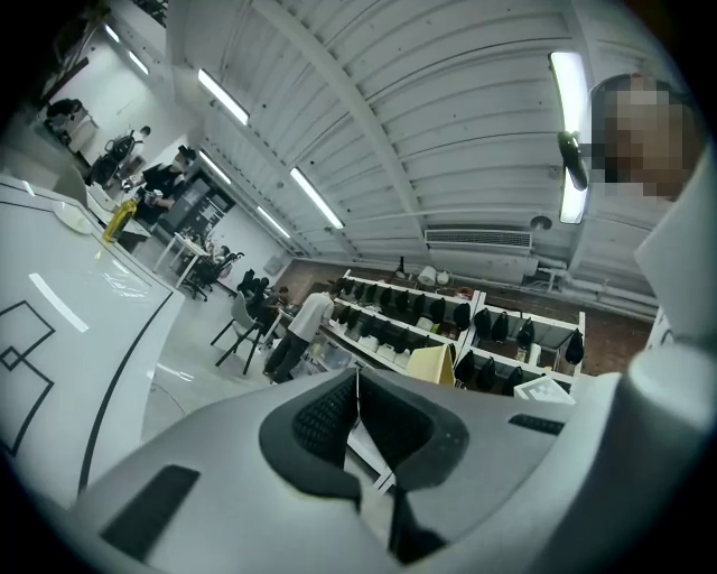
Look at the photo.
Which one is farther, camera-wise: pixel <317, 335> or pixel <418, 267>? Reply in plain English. Pixel <418, 267>, by depth.
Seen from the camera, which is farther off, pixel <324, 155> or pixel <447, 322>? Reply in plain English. Farther: pixel <324, 155>
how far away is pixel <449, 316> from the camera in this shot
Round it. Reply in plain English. About 1.7 meters from the camera.
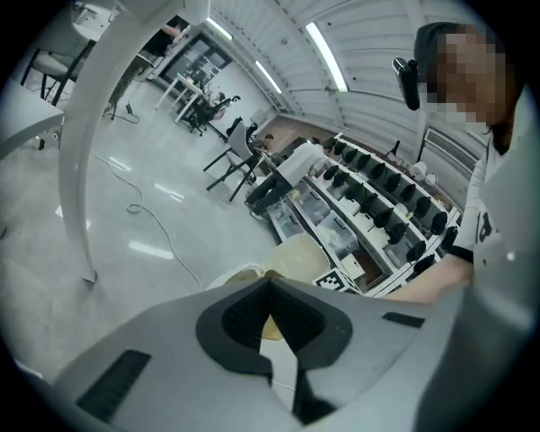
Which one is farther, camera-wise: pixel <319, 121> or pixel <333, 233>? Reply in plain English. Pixel <319, 121>, by depth.
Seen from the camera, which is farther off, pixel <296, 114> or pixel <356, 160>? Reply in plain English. Farther: pixel <296, 114>
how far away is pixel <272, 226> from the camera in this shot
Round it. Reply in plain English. About 2.3 meters from the camera.
